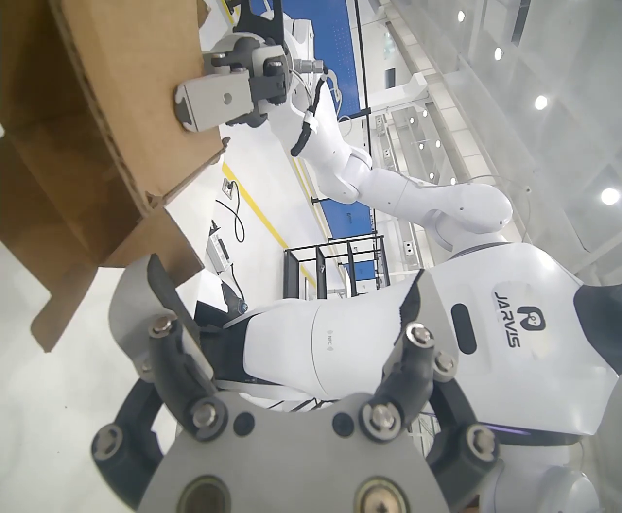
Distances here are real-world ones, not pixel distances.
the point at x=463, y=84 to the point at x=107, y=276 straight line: 594 cm
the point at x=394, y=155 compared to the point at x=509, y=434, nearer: the point at x=509, y=434
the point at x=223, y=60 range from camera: 12 cm
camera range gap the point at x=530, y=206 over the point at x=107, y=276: 303 cm
